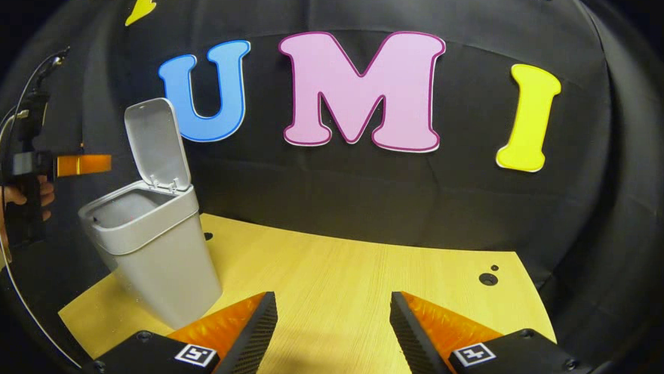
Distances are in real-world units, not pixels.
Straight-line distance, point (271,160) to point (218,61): 32.4 centimeters.
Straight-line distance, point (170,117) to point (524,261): 98.5 centimeters.
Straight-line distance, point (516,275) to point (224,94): 91.8 centimeters.
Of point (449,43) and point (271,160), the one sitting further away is point (271,160).
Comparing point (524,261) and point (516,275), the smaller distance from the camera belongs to point (516,275).
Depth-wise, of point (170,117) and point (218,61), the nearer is point (170,117).
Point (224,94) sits 51.3 centimeters from the camera.
